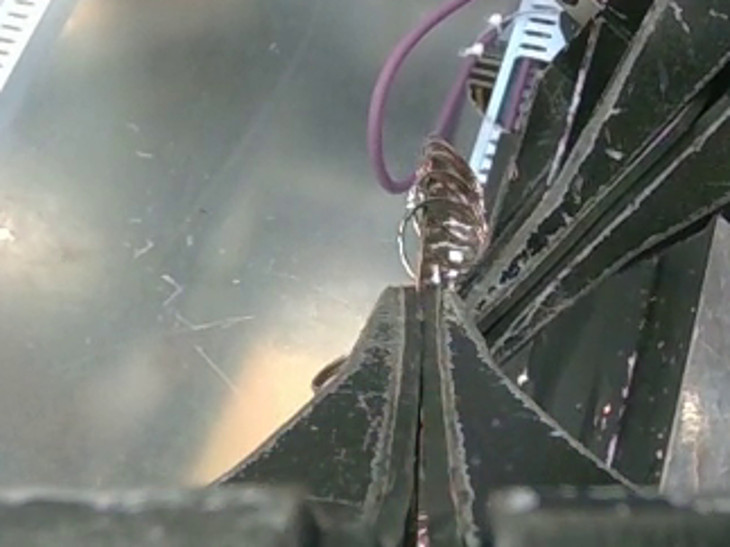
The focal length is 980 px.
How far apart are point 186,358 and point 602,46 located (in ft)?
1.466

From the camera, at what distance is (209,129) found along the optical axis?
2.157ft

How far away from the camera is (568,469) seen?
8.2cm

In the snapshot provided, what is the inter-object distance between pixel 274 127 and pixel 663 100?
1.657 ft

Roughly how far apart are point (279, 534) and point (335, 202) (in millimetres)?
587

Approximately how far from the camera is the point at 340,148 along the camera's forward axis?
63.6 cm

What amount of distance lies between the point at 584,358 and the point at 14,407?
34.2 cm

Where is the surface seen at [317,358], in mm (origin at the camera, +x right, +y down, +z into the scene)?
(-27, 49, 588)

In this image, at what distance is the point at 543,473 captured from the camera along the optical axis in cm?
8.2

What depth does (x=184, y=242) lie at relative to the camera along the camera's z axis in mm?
631

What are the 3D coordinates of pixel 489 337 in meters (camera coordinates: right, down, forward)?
(0.023, 0.012, 0.179)

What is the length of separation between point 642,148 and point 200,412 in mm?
460

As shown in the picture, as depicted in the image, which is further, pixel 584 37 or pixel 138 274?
pixel 138 274

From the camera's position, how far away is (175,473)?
0.580 m

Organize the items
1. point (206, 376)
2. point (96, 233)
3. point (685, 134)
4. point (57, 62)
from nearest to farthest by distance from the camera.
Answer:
1. point (685, 134)
2. point (206, 376)
3. point (96, 233)
4. point (57, 62)

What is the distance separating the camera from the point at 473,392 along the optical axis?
0.102 m

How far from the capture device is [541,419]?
95mm

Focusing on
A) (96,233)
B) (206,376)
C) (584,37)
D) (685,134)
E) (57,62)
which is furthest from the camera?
(57,62)

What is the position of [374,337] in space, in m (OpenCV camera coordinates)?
(0.001, 0.008, 0.122)

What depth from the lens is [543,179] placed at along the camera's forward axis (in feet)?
0.636

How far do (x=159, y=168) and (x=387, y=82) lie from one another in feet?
0.530

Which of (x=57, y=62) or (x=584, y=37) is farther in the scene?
(x=57, y=62)
